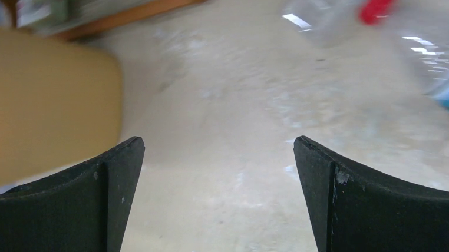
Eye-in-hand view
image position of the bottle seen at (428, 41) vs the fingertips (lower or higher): higher
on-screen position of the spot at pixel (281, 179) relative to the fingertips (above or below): below
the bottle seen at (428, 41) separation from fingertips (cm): 25.5
